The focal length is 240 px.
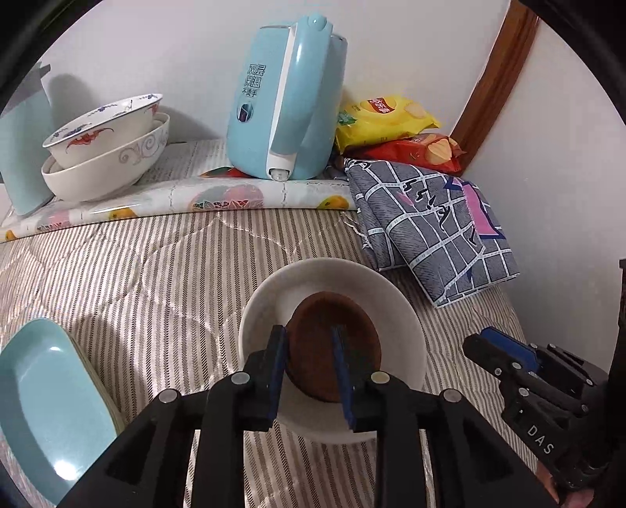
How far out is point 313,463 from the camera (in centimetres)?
13.8

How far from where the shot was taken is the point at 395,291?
6.71 inches

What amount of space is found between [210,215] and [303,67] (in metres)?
0.180

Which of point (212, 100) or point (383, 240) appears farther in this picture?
point (212, 100)

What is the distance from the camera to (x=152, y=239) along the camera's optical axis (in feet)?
0.688

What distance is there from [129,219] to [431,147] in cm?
40.7

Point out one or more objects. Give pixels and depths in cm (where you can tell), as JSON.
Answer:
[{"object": "fruit-print mat", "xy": [219, 195], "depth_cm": 23.0}, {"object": "light blue kettle", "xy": [286, 102], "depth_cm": 16.2}, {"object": "teal plate", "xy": [47, 406]}, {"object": "brown dish", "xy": [312, 355], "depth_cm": 13.6}, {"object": "white bowl", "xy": [395, 309], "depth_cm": 17.0}, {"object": "folded checked cloth", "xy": [434, 231], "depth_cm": 24.3}]

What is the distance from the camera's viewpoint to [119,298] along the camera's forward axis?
17.0 centimetres

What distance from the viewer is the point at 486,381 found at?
207 mm

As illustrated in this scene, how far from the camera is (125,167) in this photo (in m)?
0.184

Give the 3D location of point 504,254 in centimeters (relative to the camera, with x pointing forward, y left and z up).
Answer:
(28.3, -30.4, 2.8)

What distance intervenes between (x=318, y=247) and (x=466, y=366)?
217 mm

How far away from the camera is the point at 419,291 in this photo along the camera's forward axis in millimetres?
255

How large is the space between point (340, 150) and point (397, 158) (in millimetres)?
88

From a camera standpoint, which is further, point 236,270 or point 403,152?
point 403,152

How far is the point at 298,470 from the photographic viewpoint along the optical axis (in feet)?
0.436

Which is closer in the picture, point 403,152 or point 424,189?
point 424,189

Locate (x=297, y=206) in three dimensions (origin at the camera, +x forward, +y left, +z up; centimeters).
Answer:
(26.7, 1.3, 7.4)
